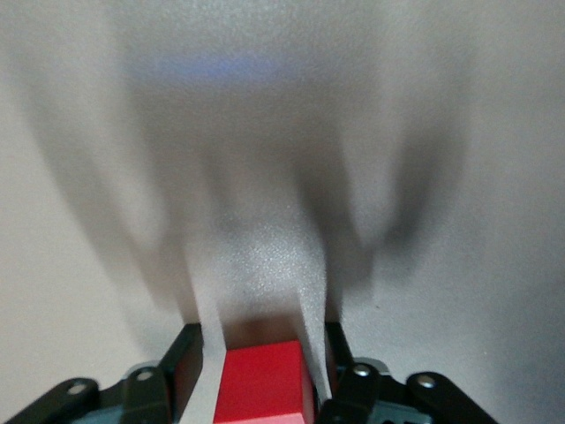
The distance from the gripper fingertips to the red cube @ 266,386 is what? Answer in a sentence.
The red cube @ 266,386 is 1.2 inches away.
